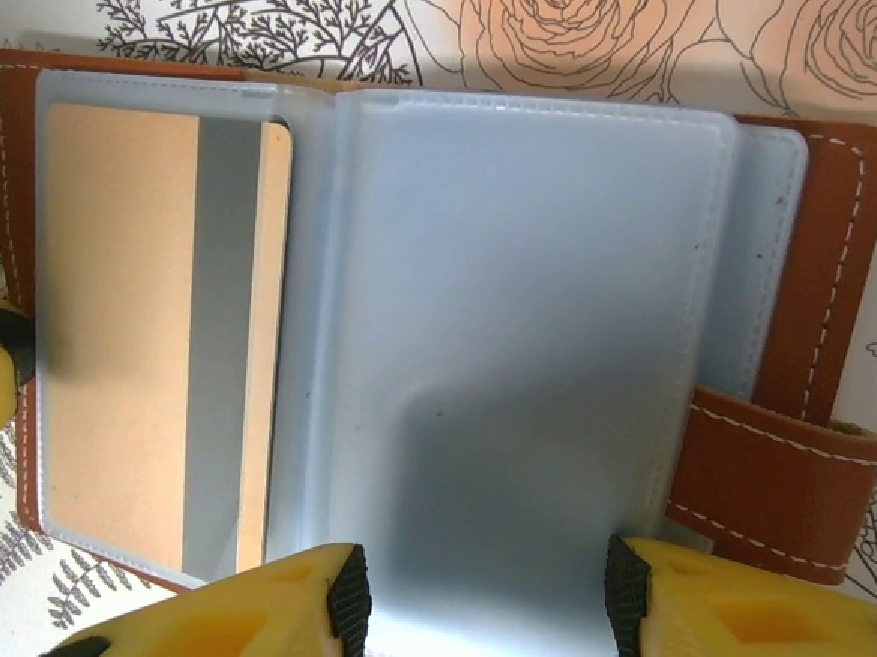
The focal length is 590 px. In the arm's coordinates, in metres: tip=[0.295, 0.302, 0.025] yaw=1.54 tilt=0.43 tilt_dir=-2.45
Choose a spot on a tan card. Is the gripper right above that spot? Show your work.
Tan card: pixel (119, 330)
Where the gripper would land: (493, 563)
Error right in the picture ≈ -0.073 m
Error up in the picture ≈ 0.037 m
Picture right, in the arm's axes = (cos(yaw), sin(yaw)) = (cos(1.54), sin(1.54)) = (0.031, 1.000)
Picture up, in the arm's axes = (-sin(yaw), cos(yaw)) = (-1.000, 0.031)
Move = error right × picture right + error up × picture up = -0.073 × (0.031, 1.000) + 0.037 × (-1.000, 0.031) = (-0.039, -0.072) m
Goal = tip + move = (0.295, 0.302) + (-0.039, -0.072) = (0.256, 0.230) m
Distance to move = √((-0.039)² + (-0.072)²) = 0.082 m
Lined up (within 0.02 m)? 0.082 ≥ 0.02, so no
